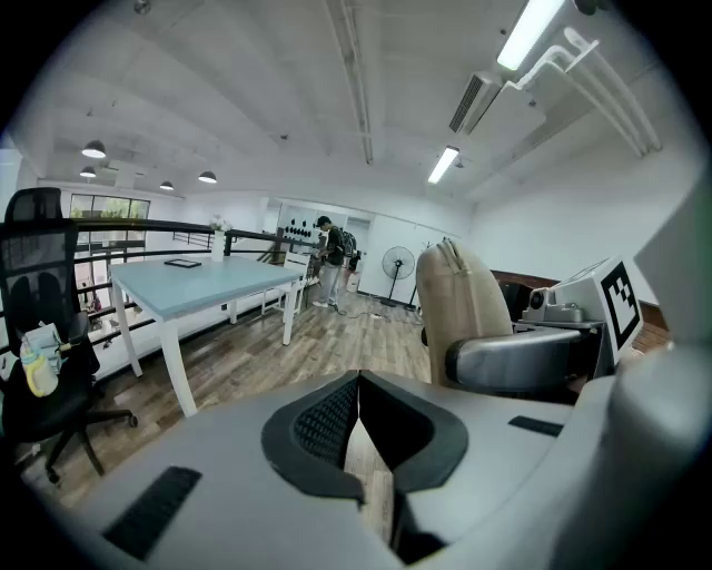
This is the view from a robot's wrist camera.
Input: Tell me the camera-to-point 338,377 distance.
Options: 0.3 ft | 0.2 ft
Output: 0.3 ft
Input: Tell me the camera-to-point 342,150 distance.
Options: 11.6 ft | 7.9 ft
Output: 11.6 ft
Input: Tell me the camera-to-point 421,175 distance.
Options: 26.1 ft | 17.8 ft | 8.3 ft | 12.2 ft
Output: 12.2 ft
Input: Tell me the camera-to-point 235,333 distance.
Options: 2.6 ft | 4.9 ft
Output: 4.9 ft
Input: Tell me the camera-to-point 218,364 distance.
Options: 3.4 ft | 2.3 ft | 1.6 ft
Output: 3.4 ft
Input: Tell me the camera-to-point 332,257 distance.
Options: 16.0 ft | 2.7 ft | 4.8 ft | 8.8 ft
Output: 8.8 ft
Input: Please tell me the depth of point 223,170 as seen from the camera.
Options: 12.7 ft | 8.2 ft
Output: 12.7 ft
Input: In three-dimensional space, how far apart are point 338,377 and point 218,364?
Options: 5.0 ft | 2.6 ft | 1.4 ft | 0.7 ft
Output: 5.0 ft
